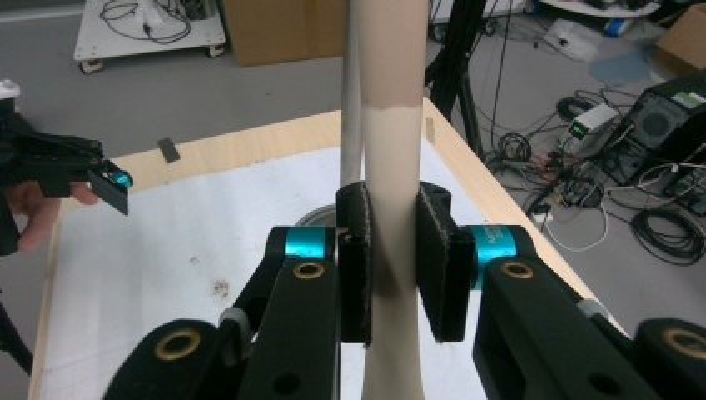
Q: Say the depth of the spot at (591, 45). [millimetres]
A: 2178 millimetres
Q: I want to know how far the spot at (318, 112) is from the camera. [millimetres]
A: 1610 millimetres
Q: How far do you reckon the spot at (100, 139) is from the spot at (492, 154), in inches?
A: 62.9 inches
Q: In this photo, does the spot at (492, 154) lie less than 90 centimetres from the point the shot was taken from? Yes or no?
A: no
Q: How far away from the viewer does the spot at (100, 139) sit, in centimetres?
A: 142.8 centimetres
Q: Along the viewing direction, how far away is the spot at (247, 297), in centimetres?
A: 7.2 centimetres
